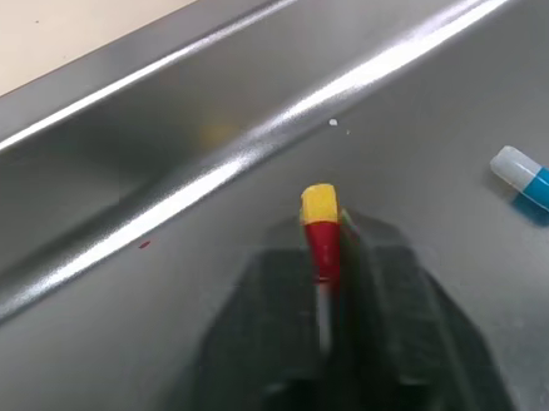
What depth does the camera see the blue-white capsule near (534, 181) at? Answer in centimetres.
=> Approx. 10.9 cm.
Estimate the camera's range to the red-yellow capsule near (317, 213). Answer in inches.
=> Approx. 4.0 in.
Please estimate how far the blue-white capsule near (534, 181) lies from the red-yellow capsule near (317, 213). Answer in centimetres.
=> Approx. 5.0 cm.
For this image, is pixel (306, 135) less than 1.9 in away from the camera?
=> No.
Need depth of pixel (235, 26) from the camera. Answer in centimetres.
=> Approx. 10.7 cm.
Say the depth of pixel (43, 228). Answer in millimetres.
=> Approx. 100 mm.
